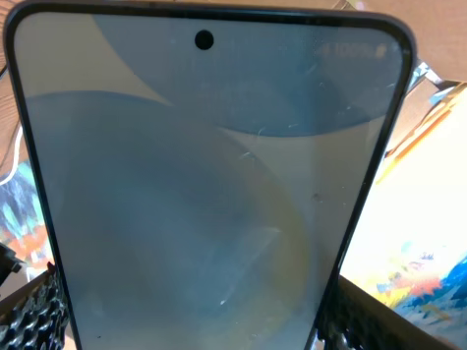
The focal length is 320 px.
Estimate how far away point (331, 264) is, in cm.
8.4
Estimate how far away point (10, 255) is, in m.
0.495
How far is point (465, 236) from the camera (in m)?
1.007
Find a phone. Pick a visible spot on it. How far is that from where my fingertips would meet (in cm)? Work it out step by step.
Where the fingertips would meet: at (194, 286), depth ~ 9.5 cm
Phone: at (208, 112), depth ~ 6.8 cm
Forward = object depth - fingertip depth = 6.8 - 9.5 = -2.7 cm
Right of the fingertips ~ 0.3 cm
Down from the fingertips ~ -4.7 cm
Total distance = sqrt(forward**2 + right**2 + down**2) = sqrt((-2.7)**2 + 0.3**2 + (-4.7)**2) = 5.4 cm
